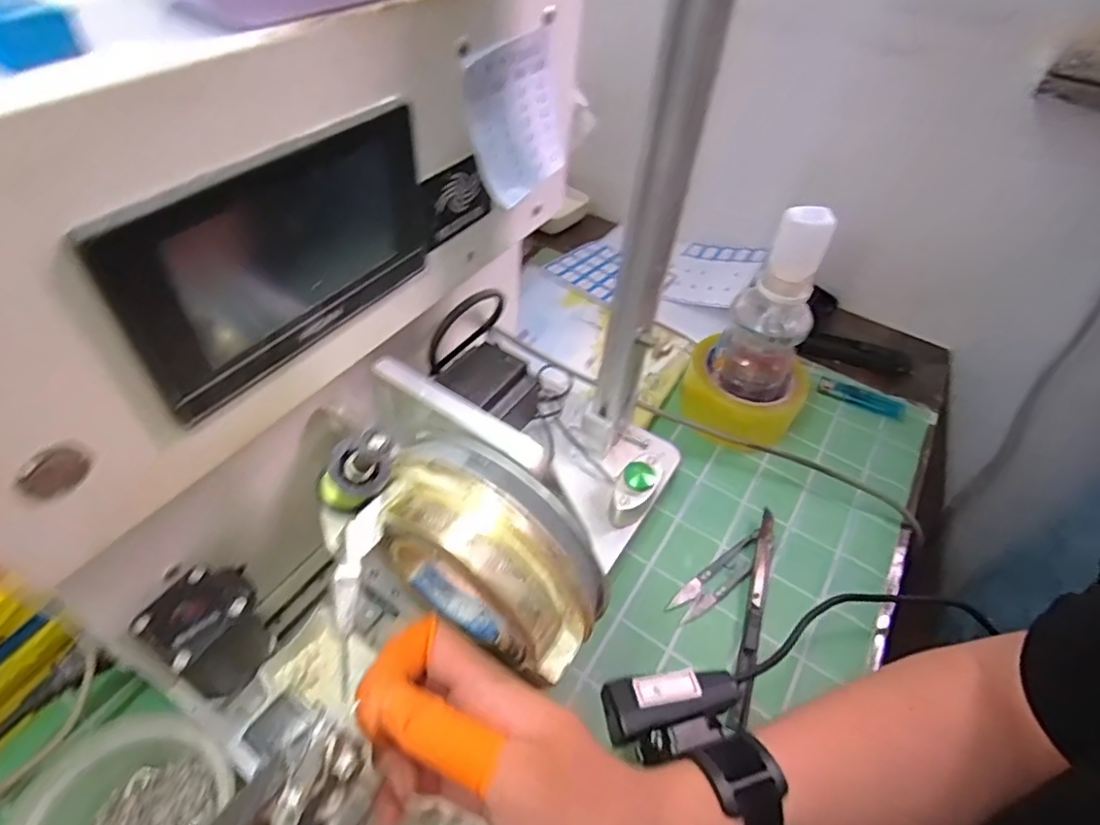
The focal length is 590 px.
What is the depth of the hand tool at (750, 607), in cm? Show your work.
Edge pixels: (768, 510), (736, 729)
Actual size across the view ≈ 15.8 cm
Size in pixels = √((768 − 736)² + (729 − 510)²) = 221 px
Distance = focal length × actual size ÷ size in pixels = 590 × 15.8 ÷ 221 = 42.2 cm
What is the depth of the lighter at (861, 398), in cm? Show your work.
Edge pixels: (818, 382), (906, 413)
Actual size across the view ≈ 8.8 cm
Size in pixels = √((906 − 818)² + (413 − 382)²) = 93 px
Distance = focal length × actual size ÷ size in pixels = 590 × 8.8 ÷ 93 = 55.8 cm
